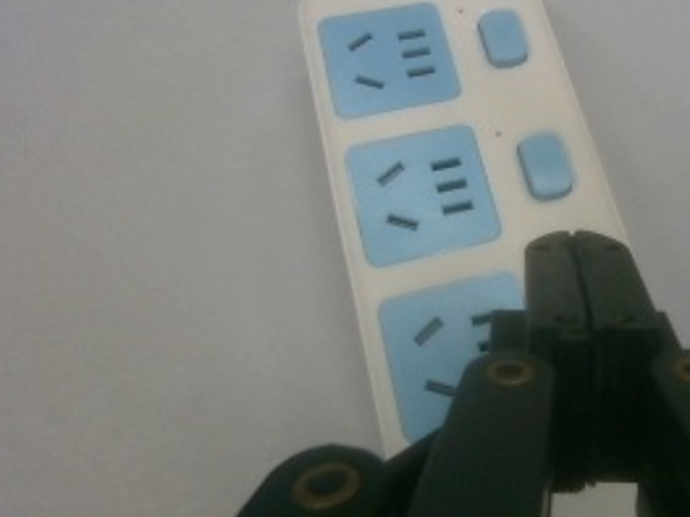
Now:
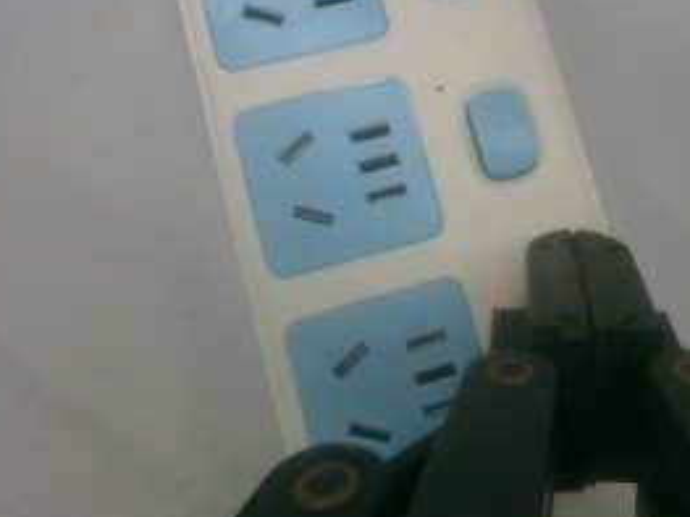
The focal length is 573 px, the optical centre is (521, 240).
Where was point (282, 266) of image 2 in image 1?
[377, 258]
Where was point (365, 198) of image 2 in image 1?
[442, 210]
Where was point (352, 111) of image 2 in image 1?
[433, 148]
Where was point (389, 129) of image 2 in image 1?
[460, 162]
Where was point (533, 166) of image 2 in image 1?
[569, 191]
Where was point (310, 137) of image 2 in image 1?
[401, 166]
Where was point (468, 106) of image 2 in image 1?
[519, 146]
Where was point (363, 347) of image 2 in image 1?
[438, 321]
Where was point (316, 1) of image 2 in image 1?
[408, 73]
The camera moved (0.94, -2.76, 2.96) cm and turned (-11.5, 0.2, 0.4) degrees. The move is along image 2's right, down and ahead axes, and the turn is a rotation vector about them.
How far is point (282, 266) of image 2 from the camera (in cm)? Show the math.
In image 1: (377, 258)
Lens distortion: small
With the camera's turn undone = (377, 258) rotated by (11.5, -0.2, -0.4) degrees = (373, 143)
Shift in y = 143 - 266 = -123 px
Pixels from centre = 143 - 240 = -97 px
Depth = (focal length * move down - pixels from centre * move ahead) / shift = (573 * (-2.76) - (-97) * 2.96) / (-123) = (-1581.48 - (-287.12)) / (-123) = -1294.36 / (-123) = 10.5 cm
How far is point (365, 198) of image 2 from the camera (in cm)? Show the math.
In image 1: (442, 210)
Lens distortion: small
With the camera's turn undone = (442, 210) rotated by (11.5, -0.2, -0.4) degrees = (437, 92)
Shift in y = 92 - 198 = -106 px
Pixels from centre = 92 - 240 = -148 px
Depth = (focal length * move down - pixels from centre * move ahead) / shift = (573 * (-2.76) - (-148) * 2.96) / (-106) = (-1581.48 - (-438.08)) / (-106) = -1143.4 / (-106) = 10.8 cm
